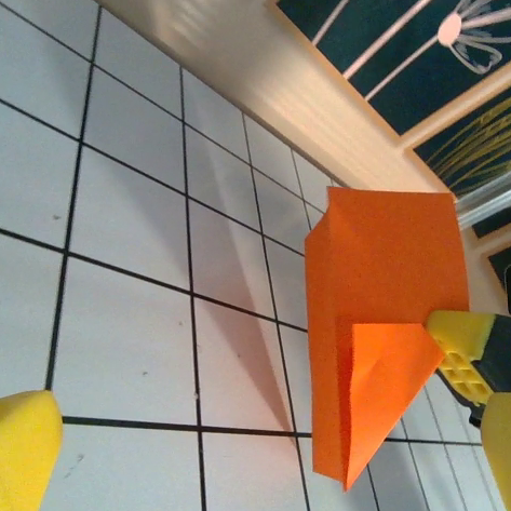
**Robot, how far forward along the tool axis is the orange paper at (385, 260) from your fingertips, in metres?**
0.192 metres forward.

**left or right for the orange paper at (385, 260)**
Right.

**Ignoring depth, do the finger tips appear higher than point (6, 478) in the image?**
Yes.

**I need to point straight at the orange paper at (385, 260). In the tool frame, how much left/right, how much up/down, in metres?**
0.080 metres right, 0.059 metres down.

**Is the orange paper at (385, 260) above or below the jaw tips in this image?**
Above.

